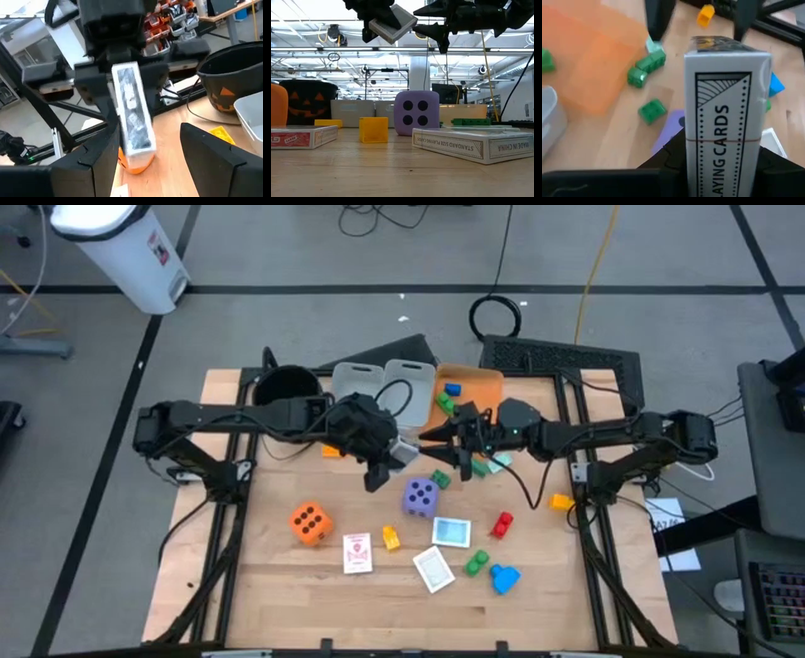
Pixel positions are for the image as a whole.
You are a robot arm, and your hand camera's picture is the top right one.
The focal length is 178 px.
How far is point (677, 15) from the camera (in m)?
0.463
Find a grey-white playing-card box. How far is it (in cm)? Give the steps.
Position in the image: (728, 114)
Opposite edges: (686, 121), (763, 121)
Size in pixels = 763 - 686 = 77 px
Real size ≈ 2.3 cm
Distance = focal length * real size / size in pixels = 178 * 2.3 / 77 = 5.3 cm
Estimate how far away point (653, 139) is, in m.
0.312
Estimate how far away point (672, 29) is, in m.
0.437
